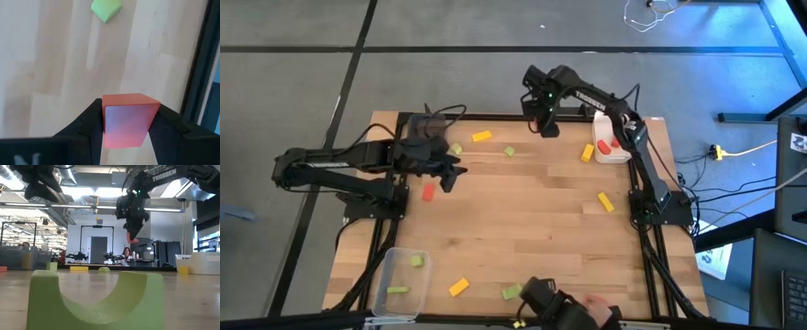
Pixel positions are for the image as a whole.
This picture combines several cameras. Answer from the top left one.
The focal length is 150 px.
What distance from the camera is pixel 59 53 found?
0.233 m

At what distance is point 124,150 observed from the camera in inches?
9.85

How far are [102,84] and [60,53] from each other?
8.2 centimetres

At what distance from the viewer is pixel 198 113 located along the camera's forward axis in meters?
0.218

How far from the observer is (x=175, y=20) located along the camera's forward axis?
8.51 inches

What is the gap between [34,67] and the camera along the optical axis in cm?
23.8

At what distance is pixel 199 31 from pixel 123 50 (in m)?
0.116

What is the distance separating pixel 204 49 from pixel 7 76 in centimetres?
30.7

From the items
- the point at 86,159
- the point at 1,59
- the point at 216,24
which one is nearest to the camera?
the point at 86,159

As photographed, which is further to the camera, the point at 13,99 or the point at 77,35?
the point at 13,99

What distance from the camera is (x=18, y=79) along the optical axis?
242 mm

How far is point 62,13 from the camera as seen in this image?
22.3 centimetres

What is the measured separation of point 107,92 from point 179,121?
17.2 cm

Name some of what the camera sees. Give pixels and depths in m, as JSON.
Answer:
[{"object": "red block", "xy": [125, 120], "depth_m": 0.086}]

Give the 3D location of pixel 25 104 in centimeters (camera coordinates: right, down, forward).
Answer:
(-14.3, 3.7, 24.8)

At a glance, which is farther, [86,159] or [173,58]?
[173,58]

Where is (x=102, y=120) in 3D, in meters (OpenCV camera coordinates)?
(-0.005, 0.023, 0.089)

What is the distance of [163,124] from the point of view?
75 millimetres
